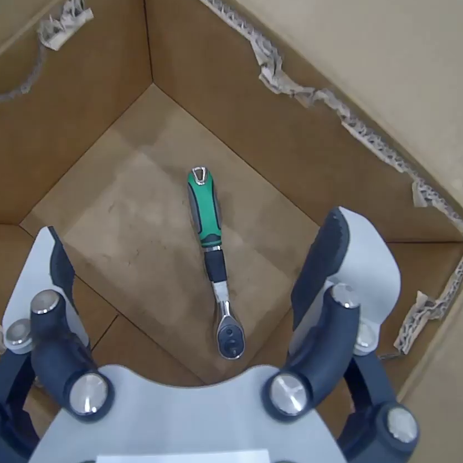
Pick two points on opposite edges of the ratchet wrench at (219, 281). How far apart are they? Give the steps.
Physical size ≈ 19.6 cm
Edge pixels: (197, 167), (234, 359)
Apparent size = √((234 - 197)² + (359 - 167)²) = 196 px
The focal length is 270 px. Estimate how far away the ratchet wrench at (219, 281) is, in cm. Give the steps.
Distance = focal length · physical size / apparent size = 270 · 19.6 / 196 = 27.0 cm
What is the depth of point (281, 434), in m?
0.05
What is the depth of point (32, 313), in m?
0.08
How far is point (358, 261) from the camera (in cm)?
7.8
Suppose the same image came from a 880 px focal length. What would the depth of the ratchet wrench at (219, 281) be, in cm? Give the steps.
Distance = focal length · physical size / apparent size = 880 · 19.6 / 196 = 88.0 cm
